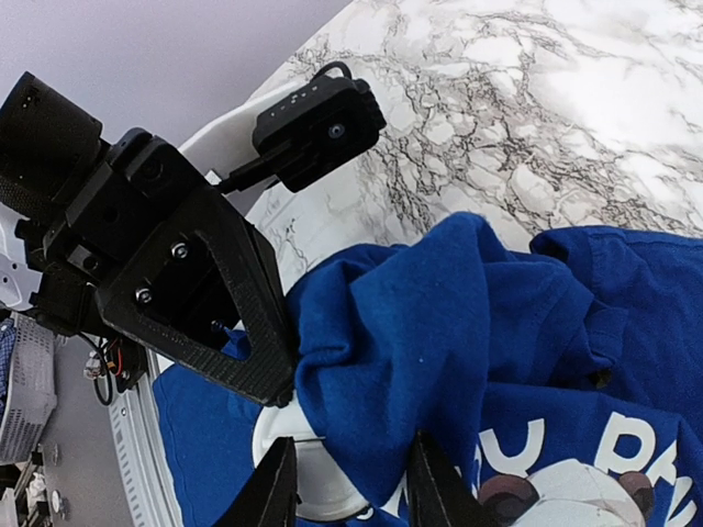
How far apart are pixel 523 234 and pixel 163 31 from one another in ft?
1.671

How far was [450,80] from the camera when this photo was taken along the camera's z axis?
0.948ft

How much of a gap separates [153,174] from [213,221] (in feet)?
0.096

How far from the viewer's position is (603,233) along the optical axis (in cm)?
16.8

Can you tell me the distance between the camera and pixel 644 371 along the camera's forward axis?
14.5 centimetres

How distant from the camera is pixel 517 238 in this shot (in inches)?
8.48

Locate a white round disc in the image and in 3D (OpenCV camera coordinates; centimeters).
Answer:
(319, 472), at (-0.6, 5.7, 9.1)

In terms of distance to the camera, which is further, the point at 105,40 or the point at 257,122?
the point at 105,40

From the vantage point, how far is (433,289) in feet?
0.312

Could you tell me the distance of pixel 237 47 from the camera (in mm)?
484

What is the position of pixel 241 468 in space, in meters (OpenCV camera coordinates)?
(-0.080, 0.164, 0.262)

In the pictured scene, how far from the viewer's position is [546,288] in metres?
0.142

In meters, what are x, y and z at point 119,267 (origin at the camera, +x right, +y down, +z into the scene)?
(-0.088, 0.002, 0.131)

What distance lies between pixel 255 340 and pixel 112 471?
0.442 m

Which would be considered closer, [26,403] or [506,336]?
[506,336]

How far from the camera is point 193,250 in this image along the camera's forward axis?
5.13 inches

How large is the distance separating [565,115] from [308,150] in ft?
0.627
